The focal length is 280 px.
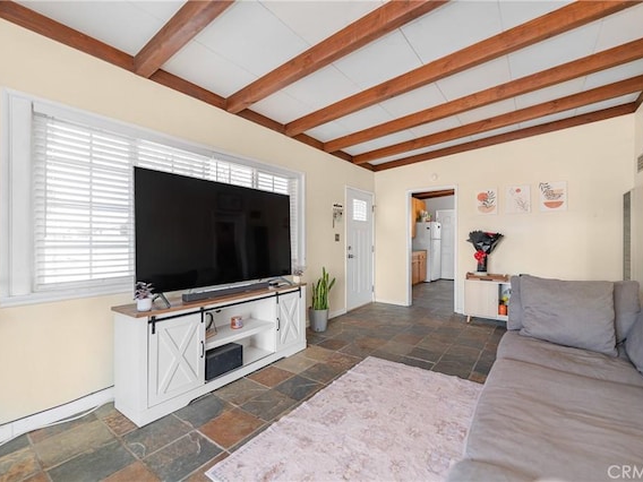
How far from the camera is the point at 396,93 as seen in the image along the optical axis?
255 centimetres

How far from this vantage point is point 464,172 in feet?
14.3

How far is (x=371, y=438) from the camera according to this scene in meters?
1.67

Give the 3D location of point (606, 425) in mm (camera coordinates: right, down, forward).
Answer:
(1135, 735, 1071)

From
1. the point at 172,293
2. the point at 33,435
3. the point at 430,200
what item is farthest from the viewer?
the point at 430,200

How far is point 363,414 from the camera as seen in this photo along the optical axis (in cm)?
190

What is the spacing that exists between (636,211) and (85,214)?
5.10 m

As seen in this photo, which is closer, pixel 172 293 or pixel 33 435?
pixel 33 435

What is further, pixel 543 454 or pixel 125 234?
pixel 125 234

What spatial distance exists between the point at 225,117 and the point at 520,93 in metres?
2.86

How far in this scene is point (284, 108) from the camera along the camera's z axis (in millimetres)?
3103

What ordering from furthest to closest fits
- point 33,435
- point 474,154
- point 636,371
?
point 474,154 → point 33,435 → point 636,371

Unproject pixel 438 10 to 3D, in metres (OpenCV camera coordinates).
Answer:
(0.76, -1.49, 1.79)

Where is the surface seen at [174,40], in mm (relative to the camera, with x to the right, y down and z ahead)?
(-964, -1333, 1909)

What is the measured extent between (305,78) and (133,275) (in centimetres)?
224

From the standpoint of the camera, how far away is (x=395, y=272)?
509 cm

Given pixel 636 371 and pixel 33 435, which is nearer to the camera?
pixel 636 371

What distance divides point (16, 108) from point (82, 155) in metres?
0.38

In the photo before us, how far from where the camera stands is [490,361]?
106 inches

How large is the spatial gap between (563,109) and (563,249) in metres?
1.79

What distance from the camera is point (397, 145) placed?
4283 mm

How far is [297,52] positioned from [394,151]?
2507 mm

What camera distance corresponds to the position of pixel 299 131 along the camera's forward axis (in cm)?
345
